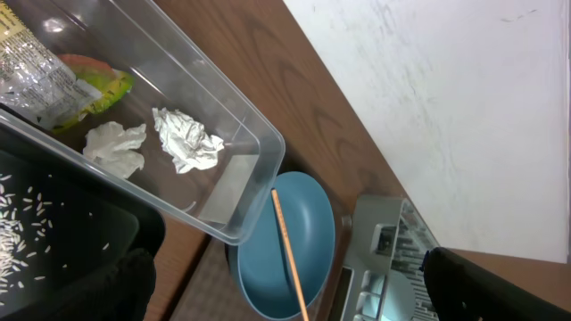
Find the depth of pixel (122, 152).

27.2 centimetres

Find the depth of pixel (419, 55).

49.2 centimetres

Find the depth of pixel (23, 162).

23.9 centimetres

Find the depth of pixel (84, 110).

25.4 centimetres

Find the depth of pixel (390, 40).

48.8 centimetres

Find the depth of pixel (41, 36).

25.1 centimetres

